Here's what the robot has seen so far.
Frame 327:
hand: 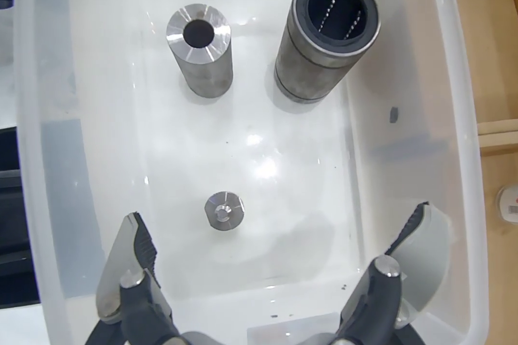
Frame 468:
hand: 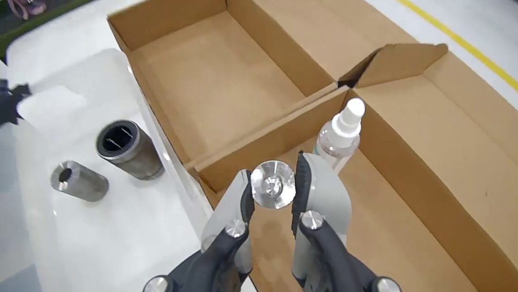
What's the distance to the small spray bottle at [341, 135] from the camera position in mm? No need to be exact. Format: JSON {"value_mm": 187}
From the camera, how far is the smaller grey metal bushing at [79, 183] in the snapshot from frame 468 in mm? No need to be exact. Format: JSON {"value_mm": 244}
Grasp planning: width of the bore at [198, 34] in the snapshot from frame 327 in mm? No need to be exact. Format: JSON {"value_mm": 18}
